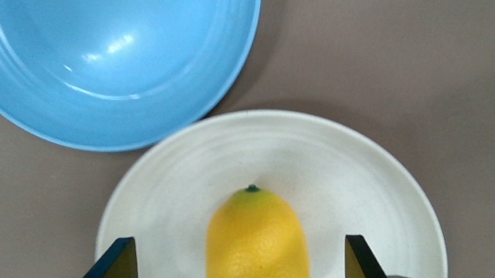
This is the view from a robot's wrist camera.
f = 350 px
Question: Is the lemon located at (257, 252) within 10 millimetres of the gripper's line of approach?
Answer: No

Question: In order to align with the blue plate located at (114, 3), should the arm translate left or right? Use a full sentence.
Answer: Relative to my fingers, the blue plate located at (114, 3) is on my left.

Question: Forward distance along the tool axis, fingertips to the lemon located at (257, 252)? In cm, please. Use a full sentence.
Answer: The approach-axis offset between the TCP and the lemon located at (257, 252) is 2.7 centimetres.

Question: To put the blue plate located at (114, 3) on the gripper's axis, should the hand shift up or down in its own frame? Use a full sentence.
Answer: In the gripper frame, pointing straight at the blue plate located at (114, 3) requires the gripper to move up.

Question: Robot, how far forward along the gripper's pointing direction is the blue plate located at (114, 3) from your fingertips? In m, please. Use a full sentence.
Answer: The fingertips would draw even with the blue plate located at (114, 3) after a forward move of 0.080 metres.

